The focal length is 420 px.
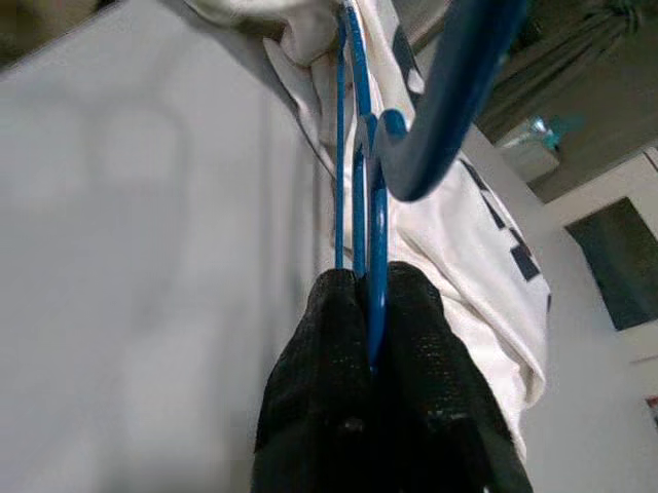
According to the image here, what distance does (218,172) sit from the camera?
7.37 inches

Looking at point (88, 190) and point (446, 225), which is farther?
point (446, 225)

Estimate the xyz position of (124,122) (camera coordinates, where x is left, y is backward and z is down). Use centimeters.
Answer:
(8.3, -16.5, -4.8)

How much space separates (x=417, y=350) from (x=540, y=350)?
198mm

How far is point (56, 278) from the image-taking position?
12.1 centimetres

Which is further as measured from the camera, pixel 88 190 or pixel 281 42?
pixel 281 42

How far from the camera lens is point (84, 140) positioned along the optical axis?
0.149m

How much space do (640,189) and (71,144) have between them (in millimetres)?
1011

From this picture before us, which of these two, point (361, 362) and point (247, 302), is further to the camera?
point (247, 302)

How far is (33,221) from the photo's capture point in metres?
0.124

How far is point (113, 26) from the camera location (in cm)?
18.5

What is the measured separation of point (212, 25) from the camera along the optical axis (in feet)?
0.778

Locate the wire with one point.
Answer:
(355, 154)

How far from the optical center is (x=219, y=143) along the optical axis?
0.197 m

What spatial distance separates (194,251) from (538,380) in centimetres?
18.9

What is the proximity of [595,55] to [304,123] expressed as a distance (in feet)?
3.950

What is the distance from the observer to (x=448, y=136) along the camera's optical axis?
0.052m

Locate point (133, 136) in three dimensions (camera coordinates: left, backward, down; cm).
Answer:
(7.9, -16.4, -4.2)
